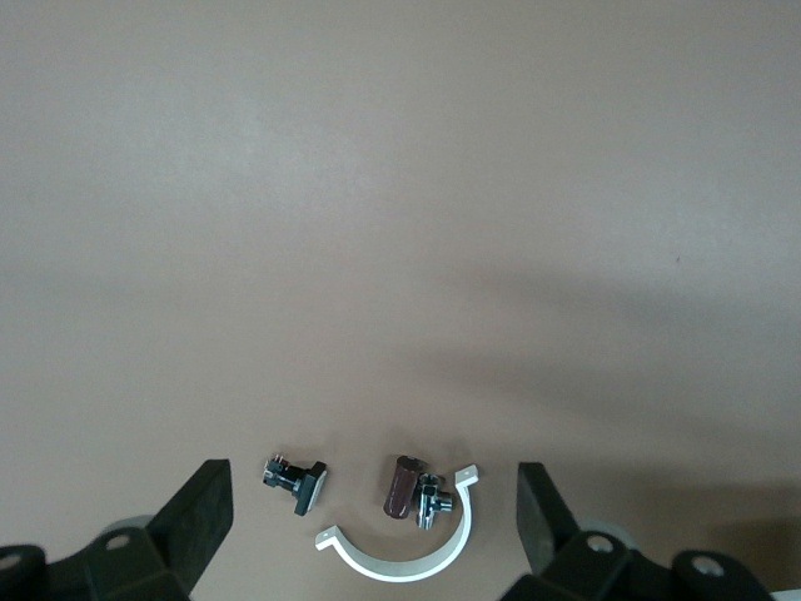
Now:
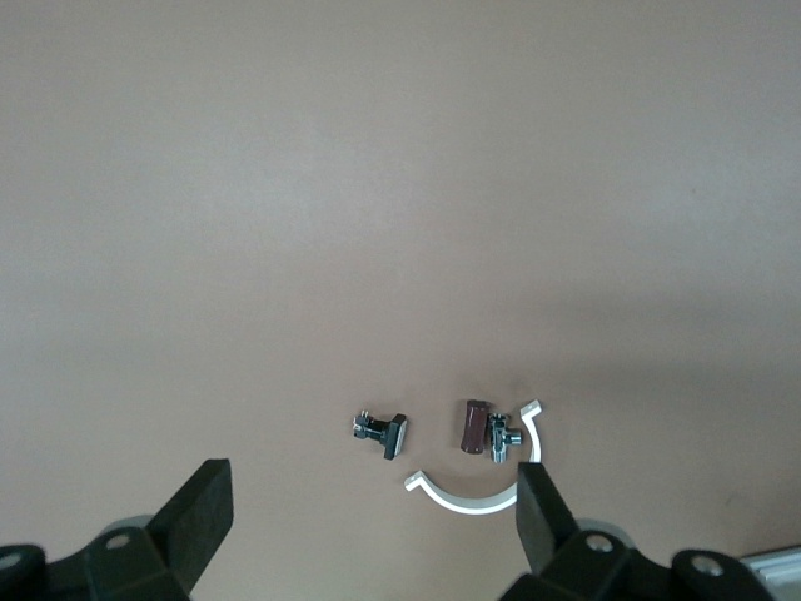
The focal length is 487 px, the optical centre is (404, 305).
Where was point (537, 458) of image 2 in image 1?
[465, 531]
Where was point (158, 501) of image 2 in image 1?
[16, 531]
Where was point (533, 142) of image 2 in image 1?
[513, 177]
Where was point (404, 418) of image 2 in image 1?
[324, 468]
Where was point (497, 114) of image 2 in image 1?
[476, 138]
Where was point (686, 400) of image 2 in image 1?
[633, 481]
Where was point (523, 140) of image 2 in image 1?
[502, 173]
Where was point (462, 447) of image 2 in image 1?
[385, 508]
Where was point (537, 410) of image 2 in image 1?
[473, 478]
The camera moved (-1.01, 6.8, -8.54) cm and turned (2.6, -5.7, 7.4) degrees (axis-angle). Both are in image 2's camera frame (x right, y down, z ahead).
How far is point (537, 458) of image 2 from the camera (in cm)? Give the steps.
Same point in image 1: (465, 531)
Lens distortion: small
With the camera's turn undone = (465, 531) rotated by (-2.6, 5.7, -7.4) degrees = (548, 550)
Parallax in y = 550 − 458 = 92 px
Pixels from centre = 550 − 305 = 245 px
Depth = (focal length × move down − pixels from centre × move ahead) / parallax = (487 × 6.8 − 245 × (-8.54)) / 92 = (3311.6 − (-2092.3)) / 92 = 5403.9 / 92 = 58.7 cm
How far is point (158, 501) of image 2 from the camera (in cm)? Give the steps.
Same point in image 1: (16, 531)
Lens distortion: small
With the camera's turn undone = (16, 531) rotated by (-2.6, 5.7, -7.4) degrees = (113, 585)
Parallax in y = 585 − 501 = 84 px
Pixels from centre = 585 − 305 = 280 px
Depth = (focal length × move down − pixels from centre × move ahead) / parallax = (487 × 6.8 − 280 × (-8.54)) / 84 = (3311.6 − (-2391.2)) / 84 = 5702.8 / 84 = 67.9 cm
